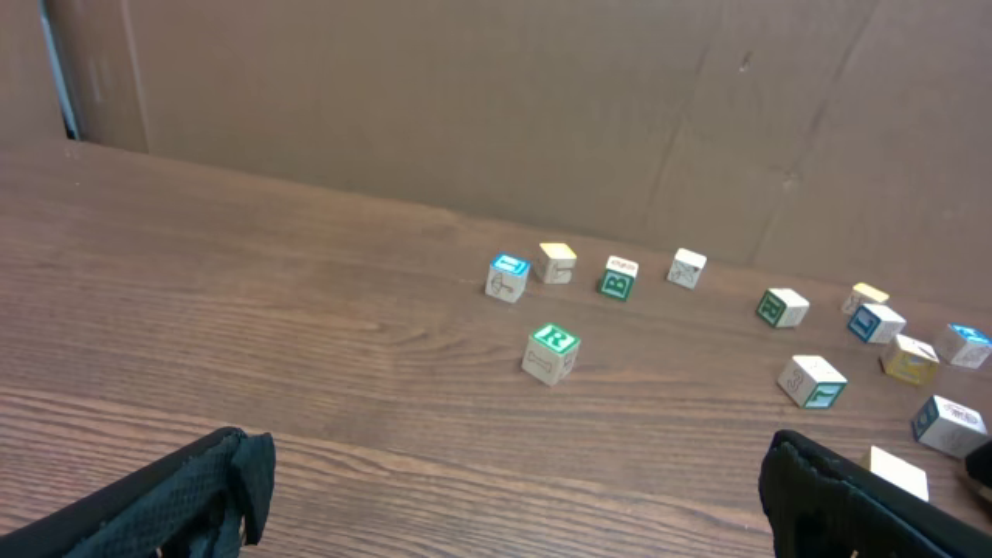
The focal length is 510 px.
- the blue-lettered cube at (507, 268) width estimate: 3.5 cm
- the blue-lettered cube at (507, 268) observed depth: 45.0 cm
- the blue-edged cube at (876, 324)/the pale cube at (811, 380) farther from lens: The blue-edged cube
